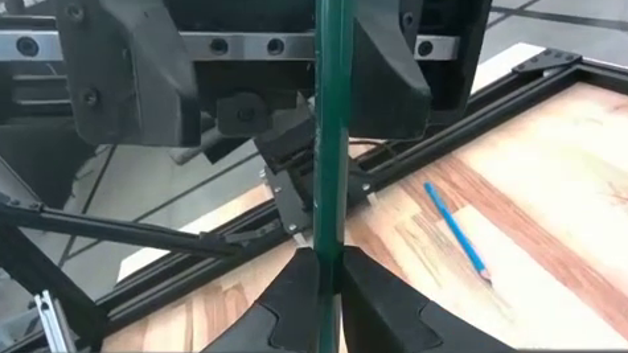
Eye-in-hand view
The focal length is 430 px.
Input: how about the surface at [370, 299], is it farther than 100 millimetres from the camera
True or false?
Output: False
Input: how about the surface at [548, 27], is it farther than 6000 millimetres from the camera
True or false?
Output: False
Input: how about the surface at [105, 258], is it farther than 1000 millimetres from the camera
True or false?
Output: True
